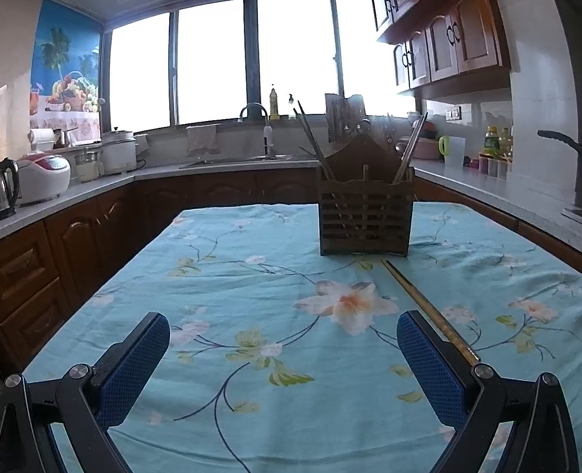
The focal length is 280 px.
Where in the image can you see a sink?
(248, 159)

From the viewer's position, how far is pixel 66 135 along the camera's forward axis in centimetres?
128.2

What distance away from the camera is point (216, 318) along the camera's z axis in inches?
10.88

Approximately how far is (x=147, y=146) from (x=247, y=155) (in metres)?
0.772

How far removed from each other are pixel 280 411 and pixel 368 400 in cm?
6.5

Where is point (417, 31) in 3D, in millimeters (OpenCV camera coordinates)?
(776, -1222, 1196)

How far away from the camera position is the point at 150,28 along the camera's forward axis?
163.6 cm

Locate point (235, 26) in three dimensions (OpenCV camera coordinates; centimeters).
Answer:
(-42.0, -165.5, 170.3)

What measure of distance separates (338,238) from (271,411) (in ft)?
0.952

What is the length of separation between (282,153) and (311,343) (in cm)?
175.6

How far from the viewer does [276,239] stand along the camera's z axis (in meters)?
0.495

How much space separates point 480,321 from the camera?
9.44 inches

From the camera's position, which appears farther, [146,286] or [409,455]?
[146,286]

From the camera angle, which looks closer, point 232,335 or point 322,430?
point 322,430

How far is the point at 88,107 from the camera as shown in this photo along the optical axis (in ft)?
5.291

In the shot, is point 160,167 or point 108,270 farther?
point 160,167

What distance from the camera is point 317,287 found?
0.337m

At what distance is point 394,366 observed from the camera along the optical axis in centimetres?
20.4
